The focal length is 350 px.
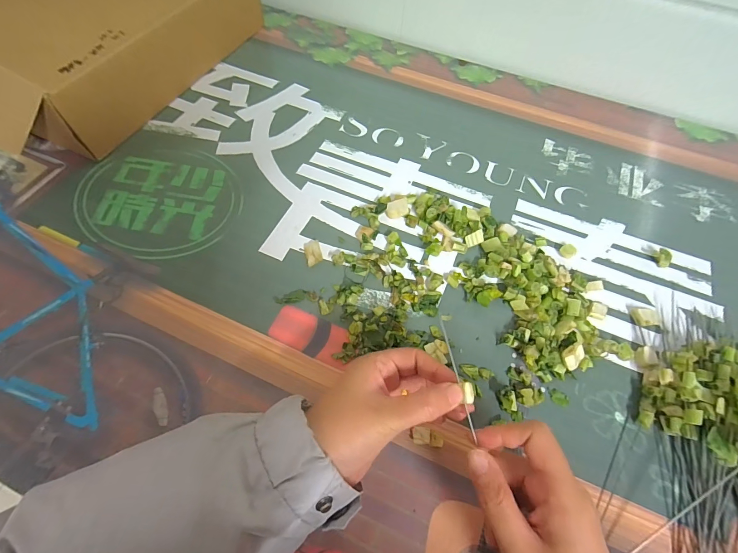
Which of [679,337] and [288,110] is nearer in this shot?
[679,337]

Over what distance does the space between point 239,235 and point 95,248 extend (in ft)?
0.485

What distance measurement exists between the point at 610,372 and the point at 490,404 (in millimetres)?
116

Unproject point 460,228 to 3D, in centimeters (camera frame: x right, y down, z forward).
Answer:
(9.9, -5.2, 37.7)

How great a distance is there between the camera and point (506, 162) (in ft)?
1.446

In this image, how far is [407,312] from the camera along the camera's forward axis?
342 mm

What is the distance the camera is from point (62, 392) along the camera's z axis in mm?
298

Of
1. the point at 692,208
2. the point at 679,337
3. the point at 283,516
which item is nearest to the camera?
the point at 283,516

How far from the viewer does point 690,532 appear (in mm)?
257

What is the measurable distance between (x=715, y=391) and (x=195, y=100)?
0.655 metres

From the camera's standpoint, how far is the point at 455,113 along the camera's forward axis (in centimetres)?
48.5

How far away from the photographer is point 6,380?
30.3cm

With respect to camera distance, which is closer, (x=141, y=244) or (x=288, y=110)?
(x=141, y=244)

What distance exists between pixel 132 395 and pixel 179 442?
12.0 cm

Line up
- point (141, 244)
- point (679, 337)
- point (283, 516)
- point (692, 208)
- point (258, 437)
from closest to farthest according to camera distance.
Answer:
point (283, 516), point (258, 437), point (679, 337), point (141, 244), point (692, 208)

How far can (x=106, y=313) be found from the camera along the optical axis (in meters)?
0.334

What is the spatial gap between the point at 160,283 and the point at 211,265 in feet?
0.163

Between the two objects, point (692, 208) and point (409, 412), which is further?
point (692, 208)

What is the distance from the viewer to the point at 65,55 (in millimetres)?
453

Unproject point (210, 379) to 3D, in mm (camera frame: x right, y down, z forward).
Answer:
(-139, 90, 307)

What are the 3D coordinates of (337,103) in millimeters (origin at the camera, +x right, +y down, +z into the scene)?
(-45, -242, 488)

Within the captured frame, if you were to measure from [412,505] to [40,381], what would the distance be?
1.090ft

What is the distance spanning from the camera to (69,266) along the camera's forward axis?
1.163ft
